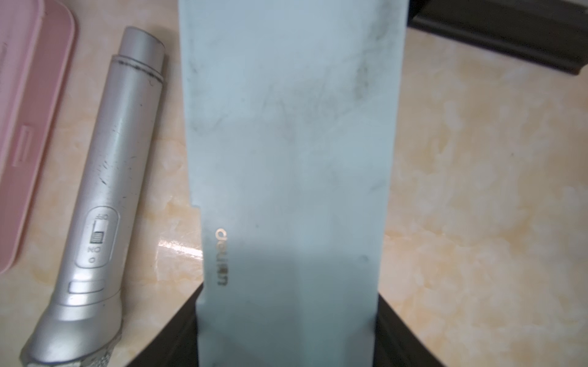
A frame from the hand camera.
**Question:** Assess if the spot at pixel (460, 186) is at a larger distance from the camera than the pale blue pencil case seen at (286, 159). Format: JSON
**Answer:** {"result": true}

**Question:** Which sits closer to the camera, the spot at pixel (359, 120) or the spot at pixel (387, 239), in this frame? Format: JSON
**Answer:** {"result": "spot at pixel (359, 120)"}

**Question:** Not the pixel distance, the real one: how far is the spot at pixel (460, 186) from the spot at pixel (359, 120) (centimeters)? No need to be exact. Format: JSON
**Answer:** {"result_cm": 17}

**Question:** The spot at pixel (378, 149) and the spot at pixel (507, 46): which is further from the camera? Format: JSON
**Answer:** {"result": "spot at pixel (507, 46)"}

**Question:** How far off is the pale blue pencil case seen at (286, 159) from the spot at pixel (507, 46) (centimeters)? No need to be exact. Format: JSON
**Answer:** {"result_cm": 23}

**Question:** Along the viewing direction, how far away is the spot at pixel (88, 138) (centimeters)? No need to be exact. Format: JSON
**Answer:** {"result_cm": 16}

